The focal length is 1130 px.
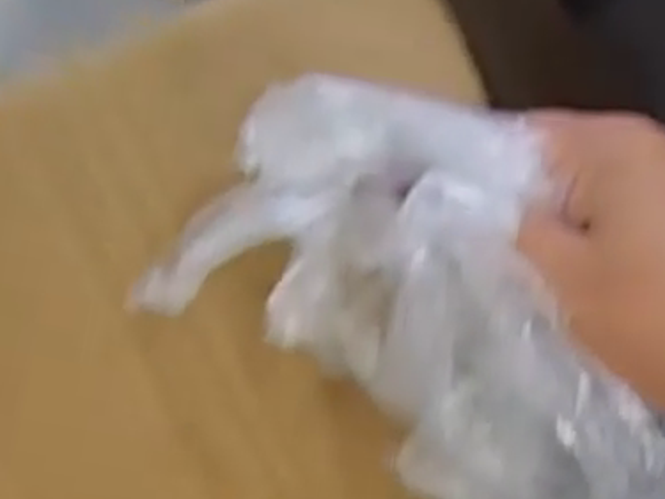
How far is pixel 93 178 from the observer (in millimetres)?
317

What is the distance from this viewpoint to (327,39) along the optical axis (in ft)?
1.049

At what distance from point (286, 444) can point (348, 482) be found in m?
0.021

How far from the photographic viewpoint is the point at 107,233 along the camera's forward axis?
319mm

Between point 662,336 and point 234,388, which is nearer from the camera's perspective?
point 662,336

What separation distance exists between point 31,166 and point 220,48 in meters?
0.059

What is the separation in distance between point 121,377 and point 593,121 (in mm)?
146

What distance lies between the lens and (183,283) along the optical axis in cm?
30.6

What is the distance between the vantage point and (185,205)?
12.69 inches

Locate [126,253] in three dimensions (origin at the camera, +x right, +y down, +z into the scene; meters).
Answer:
(-0.055, 0.001, 0.320)

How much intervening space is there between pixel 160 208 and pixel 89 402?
0.185ft

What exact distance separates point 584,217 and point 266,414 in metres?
0.108

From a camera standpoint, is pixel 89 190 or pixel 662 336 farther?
pixel 89 190

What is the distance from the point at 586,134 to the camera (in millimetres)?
285

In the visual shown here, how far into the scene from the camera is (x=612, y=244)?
268 mm

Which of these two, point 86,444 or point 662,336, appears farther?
point 86,444

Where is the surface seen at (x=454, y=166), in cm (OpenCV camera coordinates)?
(2.9, -2.0, 26.3)

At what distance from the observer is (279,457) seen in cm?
32.6

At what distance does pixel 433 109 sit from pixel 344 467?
11.6 centimetres

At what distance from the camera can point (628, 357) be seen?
0.256m

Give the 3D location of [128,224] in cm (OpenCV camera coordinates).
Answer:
(-5.5, -0.7, 32.0)
